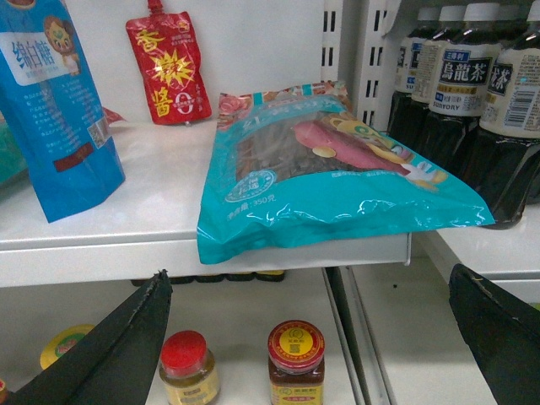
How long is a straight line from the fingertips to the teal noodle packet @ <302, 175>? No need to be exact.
approximately 17 centimetres
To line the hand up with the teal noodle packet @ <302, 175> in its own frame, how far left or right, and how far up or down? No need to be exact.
right 1 centimetre, then down 4 centimetres
